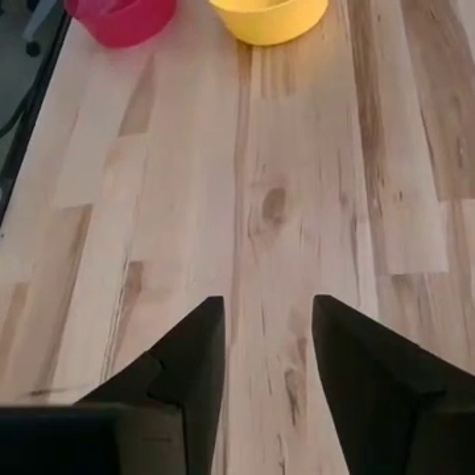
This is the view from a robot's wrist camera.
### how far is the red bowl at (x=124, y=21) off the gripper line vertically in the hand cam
up: 11.2 centimeters

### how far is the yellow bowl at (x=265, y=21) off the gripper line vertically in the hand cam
up: 10.3 centimeters

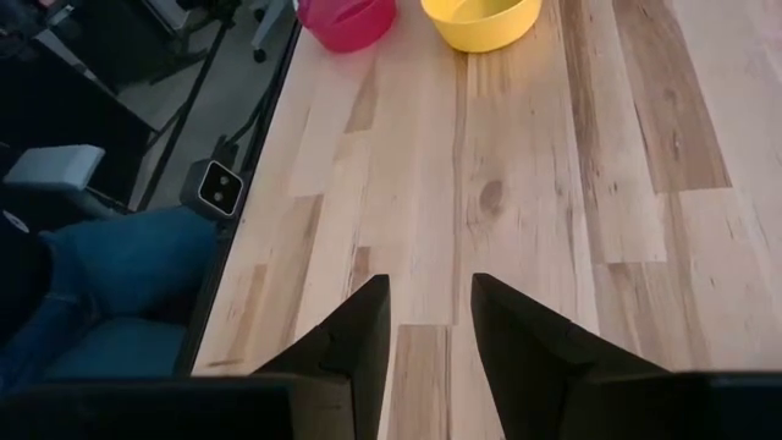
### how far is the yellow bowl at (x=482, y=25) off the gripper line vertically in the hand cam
up: 9.8 centimeters

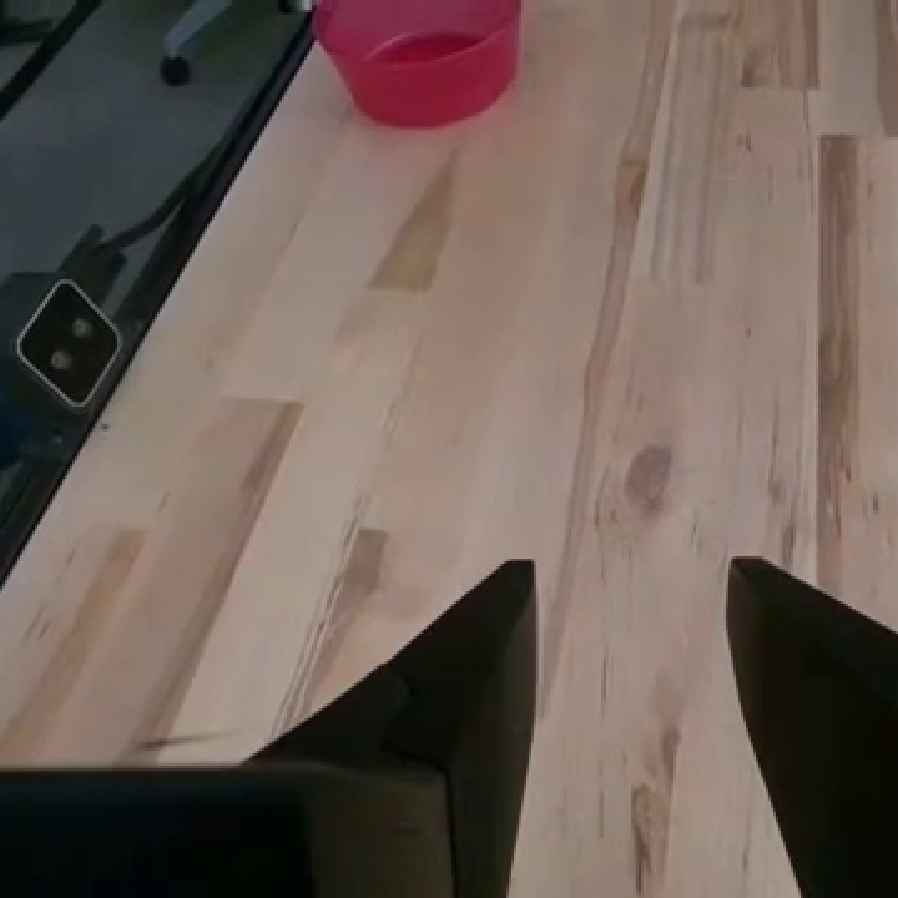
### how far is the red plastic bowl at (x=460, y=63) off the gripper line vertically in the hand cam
up: 10.1 centimeters

